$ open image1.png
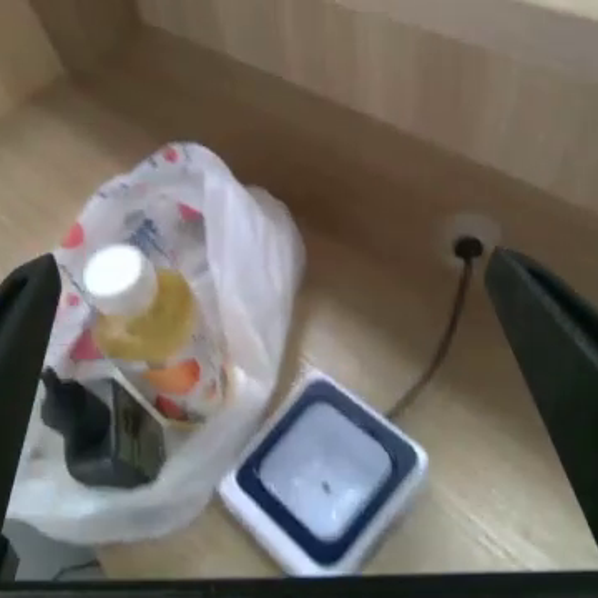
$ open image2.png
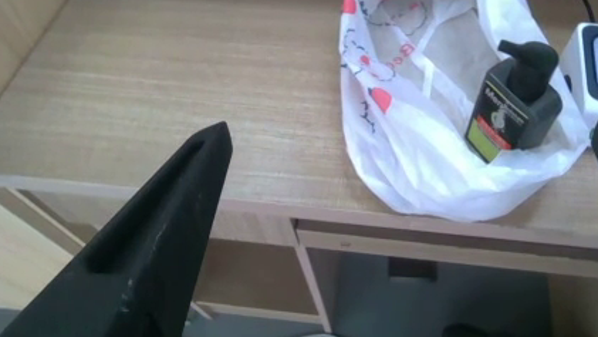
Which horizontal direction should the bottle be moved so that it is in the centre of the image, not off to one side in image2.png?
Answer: Left.
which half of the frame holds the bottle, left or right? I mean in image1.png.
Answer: Left.
